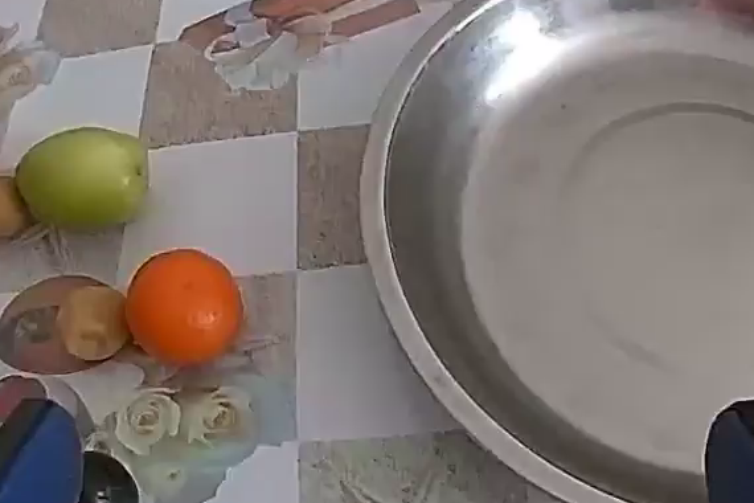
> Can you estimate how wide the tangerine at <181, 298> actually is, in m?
0.037 meters.
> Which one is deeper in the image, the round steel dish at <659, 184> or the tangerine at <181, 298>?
The round steel dish.
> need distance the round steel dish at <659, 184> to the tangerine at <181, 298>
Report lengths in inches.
6.6 inches.
